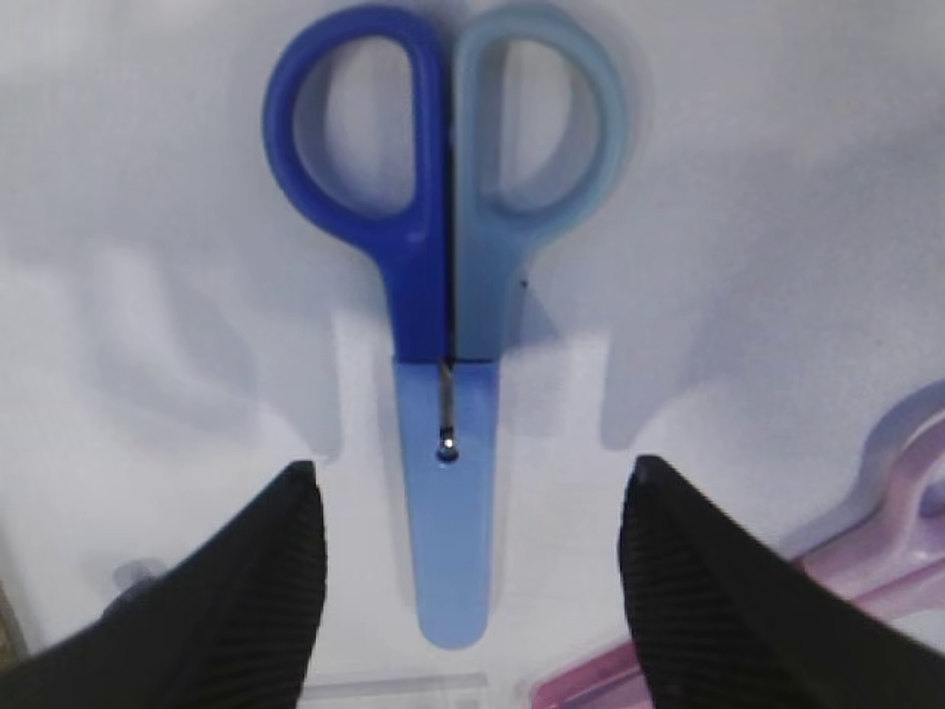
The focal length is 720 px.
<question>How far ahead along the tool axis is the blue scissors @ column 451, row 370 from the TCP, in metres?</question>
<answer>0.008</answer>
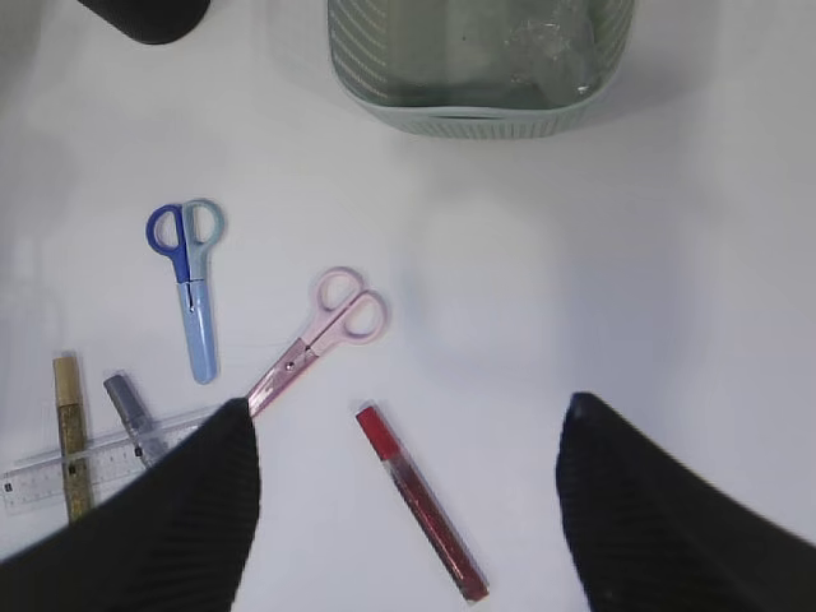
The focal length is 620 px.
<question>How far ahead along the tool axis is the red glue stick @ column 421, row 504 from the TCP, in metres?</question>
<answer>0.190</answer>
